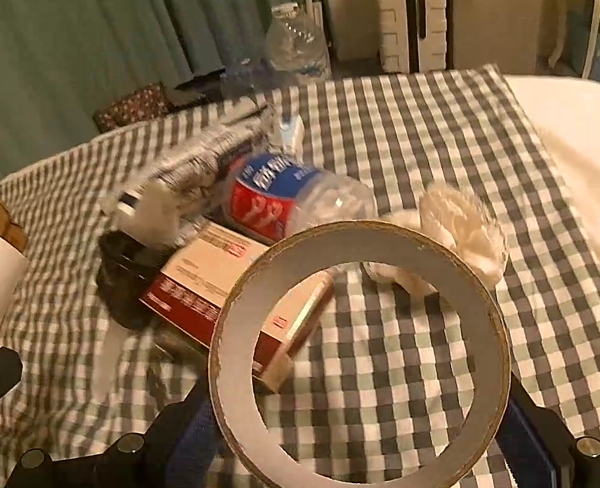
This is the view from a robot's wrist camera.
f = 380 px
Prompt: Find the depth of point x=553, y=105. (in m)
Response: About 0.286 meters.

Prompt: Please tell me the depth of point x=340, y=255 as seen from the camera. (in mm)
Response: About 106 millimeters.

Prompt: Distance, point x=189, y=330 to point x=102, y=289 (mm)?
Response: About 101 millimeters.

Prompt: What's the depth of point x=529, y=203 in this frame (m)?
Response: About 0.231 meters.

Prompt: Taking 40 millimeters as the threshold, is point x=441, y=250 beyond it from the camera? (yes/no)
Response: Yes.

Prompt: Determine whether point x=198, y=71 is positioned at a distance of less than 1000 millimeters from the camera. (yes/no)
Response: No.

